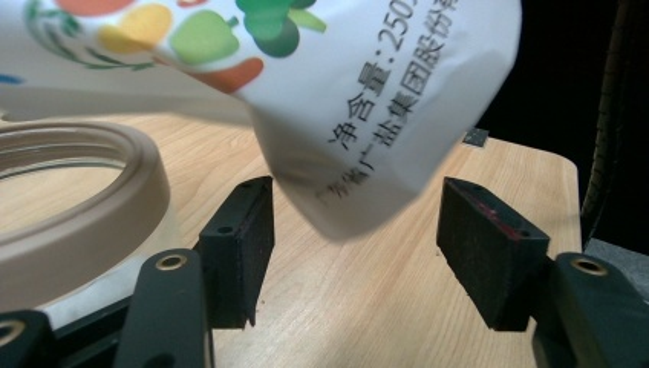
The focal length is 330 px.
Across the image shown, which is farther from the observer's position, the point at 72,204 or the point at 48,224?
the point at 72,204

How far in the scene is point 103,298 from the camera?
8.1 centimetres

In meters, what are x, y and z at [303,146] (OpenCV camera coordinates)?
(-0.005, -0.009, 0.083)

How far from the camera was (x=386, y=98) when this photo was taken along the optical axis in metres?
0.076

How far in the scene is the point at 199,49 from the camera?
0.225 ft

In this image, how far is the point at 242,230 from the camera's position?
73mm

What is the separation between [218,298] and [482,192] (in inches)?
2.86

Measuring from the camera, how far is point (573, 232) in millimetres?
228

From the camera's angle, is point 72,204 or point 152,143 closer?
point 152,143

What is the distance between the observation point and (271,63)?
0.234 ft

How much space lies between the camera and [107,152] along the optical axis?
0.385ft

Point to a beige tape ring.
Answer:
[94, 201]

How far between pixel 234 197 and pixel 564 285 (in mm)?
75

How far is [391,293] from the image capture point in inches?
7.00

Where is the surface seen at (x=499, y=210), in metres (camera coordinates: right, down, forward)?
(0.042, 0.006, 0.080)

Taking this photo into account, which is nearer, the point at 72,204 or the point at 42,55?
the point at 42,55

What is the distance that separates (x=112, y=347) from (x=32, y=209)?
0.228m

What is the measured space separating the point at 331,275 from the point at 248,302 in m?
0.115
